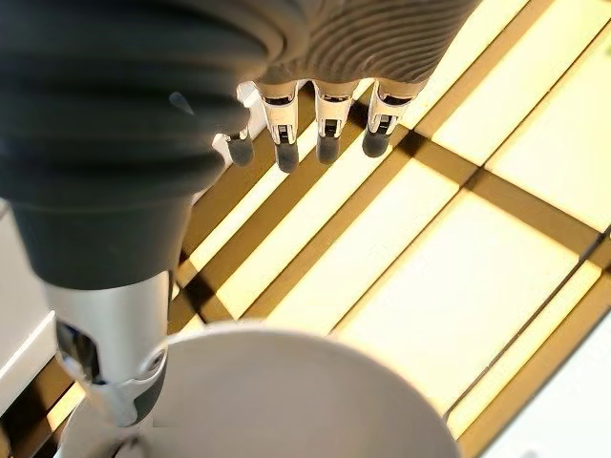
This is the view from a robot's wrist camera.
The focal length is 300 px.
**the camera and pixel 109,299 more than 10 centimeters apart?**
nope

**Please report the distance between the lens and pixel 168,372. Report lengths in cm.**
18.9

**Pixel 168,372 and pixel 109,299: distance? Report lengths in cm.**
14.0

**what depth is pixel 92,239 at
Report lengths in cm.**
6.0

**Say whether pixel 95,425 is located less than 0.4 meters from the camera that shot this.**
yep

